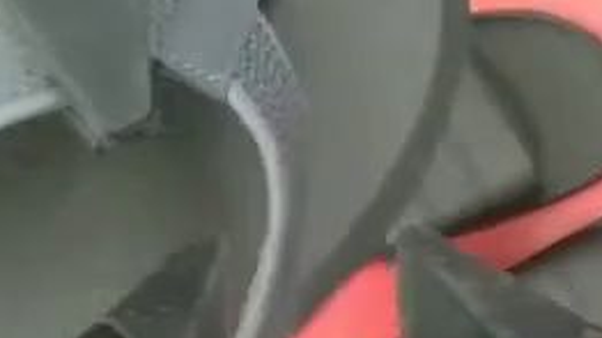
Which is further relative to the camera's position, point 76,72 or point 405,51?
point 405,51

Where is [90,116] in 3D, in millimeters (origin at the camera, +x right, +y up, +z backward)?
(-39, 10, -133)

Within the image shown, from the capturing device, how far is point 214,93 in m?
0.148

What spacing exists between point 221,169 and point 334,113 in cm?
3.1

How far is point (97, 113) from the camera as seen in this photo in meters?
0.133

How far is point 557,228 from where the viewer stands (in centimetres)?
38.7

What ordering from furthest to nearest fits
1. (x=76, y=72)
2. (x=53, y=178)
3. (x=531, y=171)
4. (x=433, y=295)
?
(x=531, y=171) → (x=53, y=178) → (x=76, y=72) → (x=433, y=295)

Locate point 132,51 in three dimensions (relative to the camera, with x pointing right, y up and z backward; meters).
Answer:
(-0.032, 0.022, -0.136)

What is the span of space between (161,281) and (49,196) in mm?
92

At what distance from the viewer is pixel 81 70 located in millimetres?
132

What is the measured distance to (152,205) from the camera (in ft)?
0.547

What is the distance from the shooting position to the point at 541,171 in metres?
0.370

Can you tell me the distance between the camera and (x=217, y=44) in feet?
0.495

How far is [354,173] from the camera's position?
171 millimetres

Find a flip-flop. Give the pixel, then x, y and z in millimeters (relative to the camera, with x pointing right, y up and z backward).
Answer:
(194, 139), at (-24, 7, -163)

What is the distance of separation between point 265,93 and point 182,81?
0.017 meters

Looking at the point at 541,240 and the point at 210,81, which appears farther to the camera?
the point at 541,240

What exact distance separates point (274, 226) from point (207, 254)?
0.193ft
